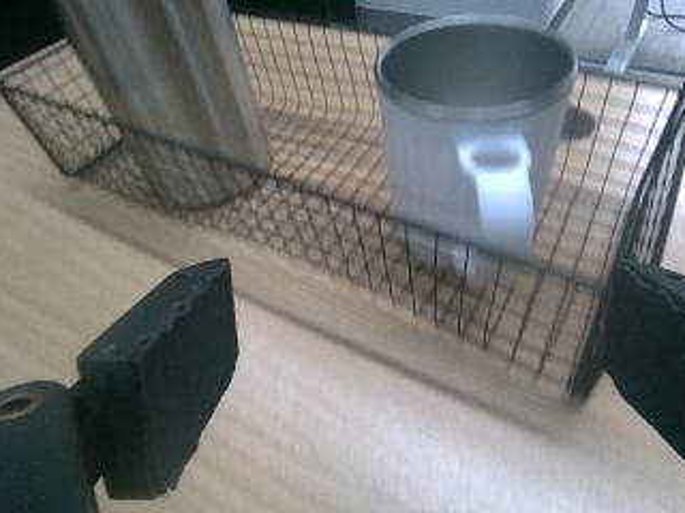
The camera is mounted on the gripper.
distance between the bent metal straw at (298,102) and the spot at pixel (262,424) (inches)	No bent metal straw in this image
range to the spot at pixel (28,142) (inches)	16
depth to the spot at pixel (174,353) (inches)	3
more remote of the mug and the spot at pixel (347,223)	spot at pixel (347,223)
